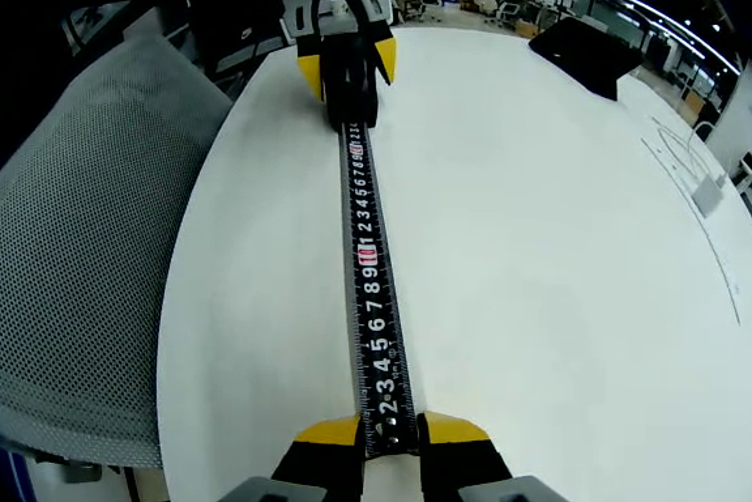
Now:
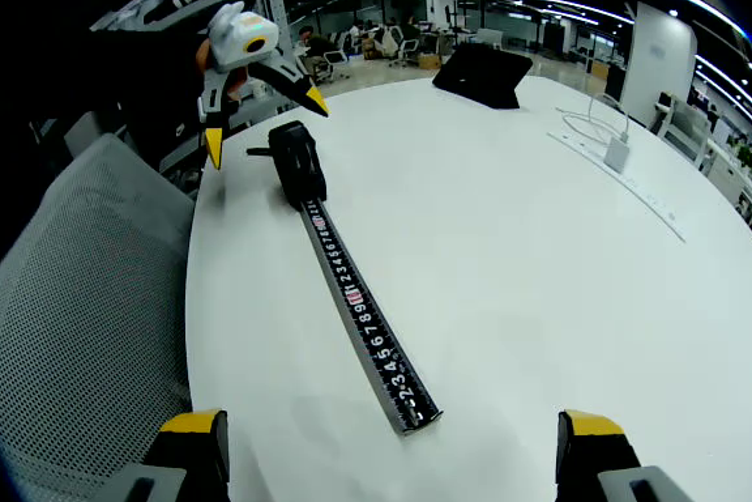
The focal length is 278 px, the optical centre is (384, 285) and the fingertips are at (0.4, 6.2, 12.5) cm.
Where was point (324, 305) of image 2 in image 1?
[330, 242]
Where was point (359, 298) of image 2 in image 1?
[373, 259]
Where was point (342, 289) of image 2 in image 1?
[356, 240]
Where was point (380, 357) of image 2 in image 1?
[372, 345]
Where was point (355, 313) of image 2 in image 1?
[362, 276]
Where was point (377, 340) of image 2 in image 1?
[377, 323]
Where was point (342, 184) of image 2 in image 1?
[405, 120]
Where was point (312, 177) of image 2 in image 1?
[363, 96]
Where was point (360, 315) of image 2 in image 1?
[367, 282]
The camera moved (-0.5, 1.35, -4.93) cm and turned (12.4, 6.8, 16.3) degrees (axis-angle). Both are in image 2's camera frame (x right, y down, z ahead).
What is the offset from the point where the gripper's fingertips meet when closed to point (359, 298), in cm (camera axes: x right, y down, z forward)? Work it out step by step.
In image 1: (373, 259)
Lens distortion: small
With the camera's turn undone = (373, 259) rotated by (-12.4, -6.8, -16.3) degrees = (341, 328)
Disparity in y = 328 − 298 = 30 px
Pixels from centre = 328 − 285 = 43 px
Depth = (focal length × move down − pixels from centre × move ahead) ÷ disparity = (278 × 1.35 − 43 × (-4.93)) ÷ 30 = (375.3 − (-211.99)) ÷ 30 = 587.29 ÷ 30 = 19.6 cm
Right of the camera = (x − centre x) × depth ÷ focal length = (359 − 384) × 19.6 ÷ 278 = -1.8 cm
Down from the camera = (y − centre y) × depth ÷ focal length = (298 − 285) × 19.6 ÷ 278 = 0.9 cm
From the fingertips = (right, down, depth) − fingertips = (-1.8, 0.9, 19.6) − (0.4, 6.2, 12.5) = (-2.2, -5.3, 7.1) cm
Between the fingers? no
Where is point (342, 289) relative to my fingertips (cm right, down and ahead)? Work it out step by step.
In image 1: (356, 240)
Lens distortion: small
With the camera's turn undone = (356, 240) rotated by (-12.4, -6.8, -16.3) degrees = (320, 314)
Disparity in y = 314 − 289 = 25 px
Pixels from centre = 314 − 285 = 29 px
Depth = (focal length × move down − pixels from centre × move ahead) ÷ disparity = (278 × 1.35 − 29 × (-4.93)) ÷ 25 = (375.3 − (-142.97)) ÷ 25 = 518.27 ÷ 25 = 20.7 cm
Right of the camera = (x − centre x) × depth ÷ focal length = (342 − 384) × 20.7 ÷ 278 = -3.1 cm
Down from the camera = (y − centre y) × depth ÷ focal length = (289 − 285) × 20.7 ÷ 278 = 0.3 cm
From the fingertips = (right, down, depth) − fingertips = (-3.1, 0.3, 20.7) − (0.4, 6.2, 12.5) = (-3.5, -5.9, 8.2) cm
Between the fingers? no
